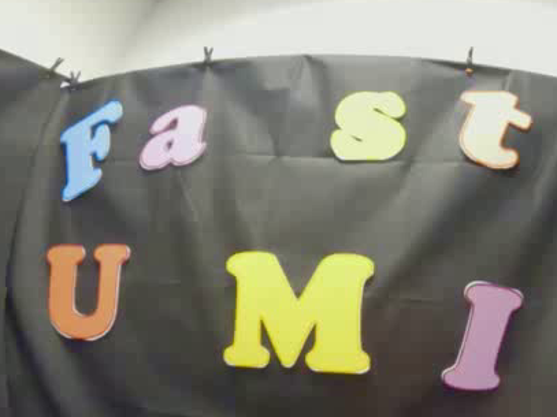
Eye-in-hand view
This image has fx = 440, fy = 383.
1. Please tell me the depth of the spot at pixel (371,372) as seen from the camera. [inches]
36.2 inches or so.
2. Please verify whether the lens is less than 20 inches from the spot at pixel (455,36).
No
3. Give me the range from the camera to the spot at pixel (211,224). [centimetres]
Looks like 114.7 centimetres.
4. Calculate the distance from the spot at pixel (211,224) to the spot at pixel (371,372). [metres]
Roughly 0.586 metres in a straight line.
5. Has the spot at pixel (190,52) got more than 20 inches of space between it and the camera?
Yes
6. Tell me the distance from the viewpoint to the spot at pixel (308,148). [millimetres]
Depth: 1158 millimetres.
